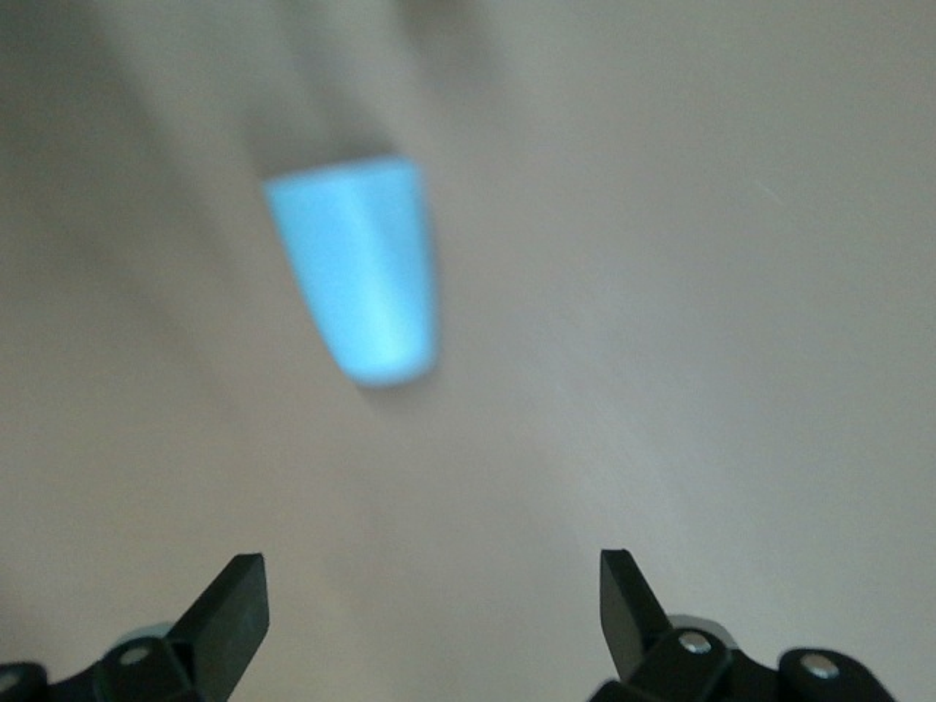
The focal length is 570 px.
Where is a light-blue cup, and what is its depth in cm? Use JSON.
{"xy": [353, 220], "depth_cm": 27.0}
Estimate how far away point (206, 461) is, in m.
0.359
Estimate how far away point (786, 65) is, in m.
0.310
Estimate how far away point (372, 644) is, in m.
0.397
